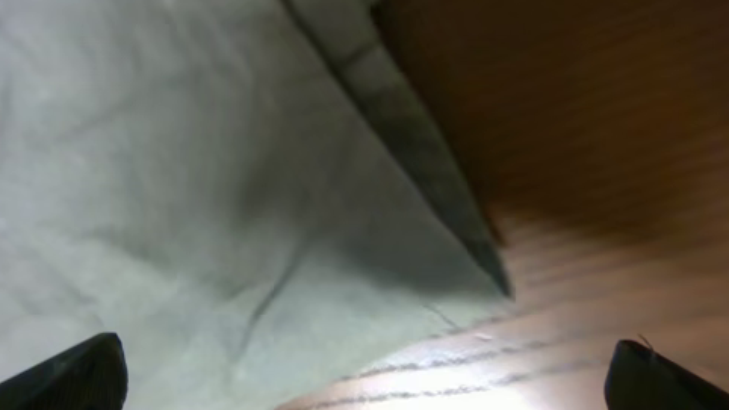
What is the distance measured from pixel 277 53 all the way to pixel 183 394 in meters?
0.13

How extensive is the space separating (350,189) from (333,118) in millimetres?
24

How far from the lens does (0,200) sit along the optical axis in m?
0.19

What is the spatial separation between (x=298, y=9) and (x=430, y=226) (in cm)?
8.3

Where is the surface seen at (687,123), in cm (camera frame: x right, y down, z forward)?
(9.4, -2.4, 14.0)

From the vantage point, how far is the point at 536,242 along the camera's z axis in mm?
152

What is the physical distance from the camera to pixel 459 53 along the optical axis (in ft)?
0.50

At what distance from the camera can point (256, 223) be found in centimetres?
17.0

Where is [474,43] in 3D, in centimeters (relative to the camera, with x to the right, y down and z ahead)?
(3.4, -5.0, 15.0)

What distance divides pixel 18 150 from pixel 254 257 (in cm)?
10.3

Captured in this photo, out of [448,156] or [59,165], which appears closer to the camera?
[448,156]

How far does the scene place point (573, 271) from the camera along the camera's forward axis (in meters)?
0.15

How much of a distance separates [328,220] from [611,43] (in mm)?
102

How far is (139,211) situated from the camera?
0.586ft

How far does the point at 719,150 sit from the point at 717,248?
1.13 inches

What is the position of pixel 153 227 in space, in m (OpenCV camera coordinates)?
(-0.077, 0.008, 0.178)

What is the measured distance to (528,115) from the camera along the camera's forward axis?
0.15 metres

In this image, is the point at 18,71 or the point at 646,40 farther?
the point at 18,71

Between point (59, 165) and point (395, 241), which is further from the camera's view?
point (59, 165)

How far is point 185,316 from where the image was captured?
179mm

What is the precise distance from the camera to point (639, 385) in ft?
0.28
